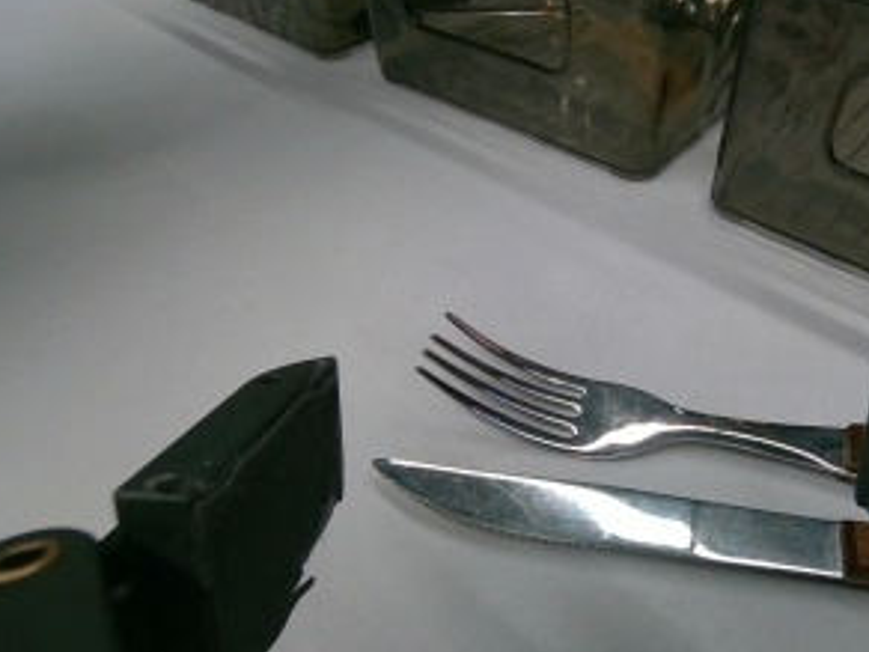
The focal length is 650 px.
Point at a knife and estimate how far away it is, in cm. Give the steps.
Position in the image: (605, 519)
Edges: (649, 551), (658, 495)
Apparent size = √((658 - 649)² + (551 - 495)²) = 57 px
True size ≈ 1.3 cm
Distance = focal length × true size / apparent size = 650 × 1.3 / 57 = 14.8 cm
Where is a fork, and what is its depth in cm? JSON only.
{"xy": [575, 403], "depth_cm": 17.1}
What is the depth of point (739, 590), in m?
0.136
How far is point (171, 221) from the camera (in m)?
0.234
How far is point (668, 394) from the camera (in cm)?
17.2
